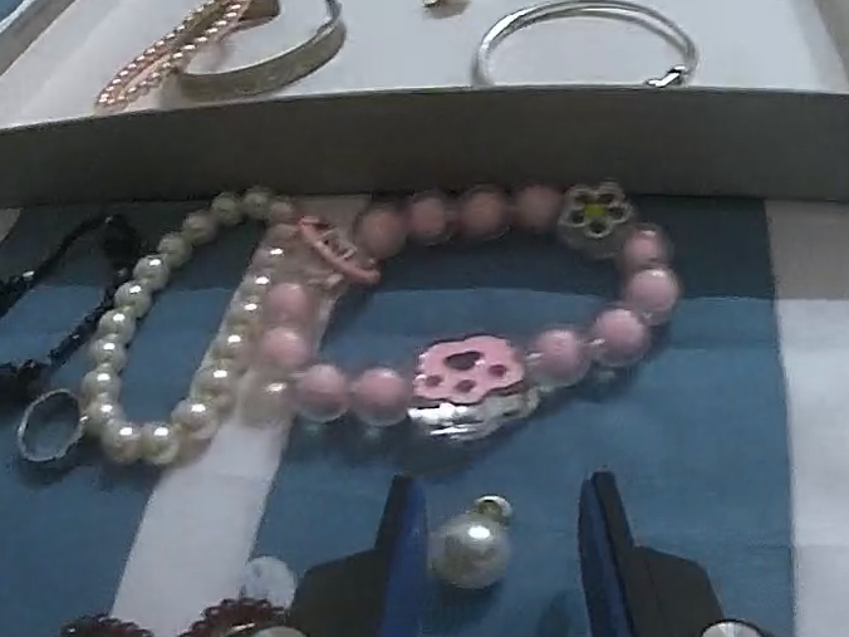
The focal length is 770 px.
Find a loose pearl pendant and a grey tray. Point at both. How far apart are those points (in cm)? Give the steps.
Loose pearl pendant: at (469, 549), depth ~ 12.9 cm
Grey tray: at (431, 147), depth ~ 18.8 cm
Difference across the image ~ 8.2 cm
Depth difference = 18.8 - 12.9 = 5.9 cm
Total distance = sqrt(difference across the image**2 + depth difference**2) = sqrt(8.2**2 + 5.9**2) = 10.1 cm
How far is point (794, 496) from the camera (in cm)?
13.7
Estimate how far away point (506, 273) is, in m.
0.182
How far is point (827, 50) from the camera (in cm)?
23.1
